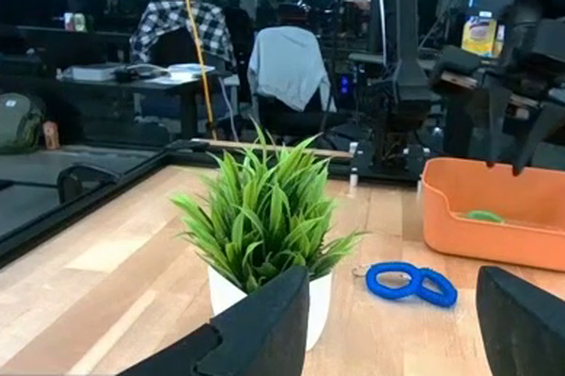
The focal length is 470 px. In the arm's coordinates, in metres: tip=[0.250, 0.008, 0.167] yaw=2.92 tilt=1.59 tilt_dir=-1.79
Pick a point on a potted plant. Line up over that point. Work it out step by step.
Potted plant: at (257, 224)
Going straight down, the gripper lands: below the image
Gap right in the image ≈ -0.065 m
Gap up in the image ≈ 0.176 m
Image right, in the arm's axes = (cos(yaw), sin(yaw)) = (cos(2.92), sin(2.92)) = (-0.976, 0.220)
Image up, in the arm's axes = (-sin(yaw), cos(yaw)) = (-0.220, -0.976)
Move = gap right × image right + gap up × image up = -0.065 × (-0.976, 0.220) + 0.176 × (-0.220, -0.976) = (0.025, -0.186) m
New position = tip + move = (0.250, 0.008) + (0.025, -0.186) = (0.275, -0.178) m
Distance to move = √(0.025² + (-0.186)²) = 0.188 m
Lined up already (within 0.02 m)? 0.188 ≥ 0.02, so no
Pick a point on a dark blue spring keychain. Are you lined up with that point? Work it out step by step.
Dark blue spring keychain: at (442, 296)
Going straight down, the gripper lands: below the image
Gap right in the image ≈ 0.087 m
Gap up in the image ≈ 0.296 m
Image right, in the arm's axes = (cos(yaw), sin(yaw)) = (cos(2.92), sin(2.92)) = (-0.976, 0.220)
Image up, in the arm's axes = (-sin(yaw), cos(yaw)) = (-0.220, -0.976)
Move = gap right × image right + gap up × image up = 0.087 × (-0.976, 0.220) + 0.296 × (-0.220, -0.976) = (-0.150, -0.270) m
New position = tip + move = (0.250, 0.008) + (-0.150, -0.270) = (0.100, -0.262) m
Distance to move = √((-0.150)² + (-0.270)²) = 0.309 m
Lined up (within 0.02 m)? 0.309 ≥ 0.02, so no
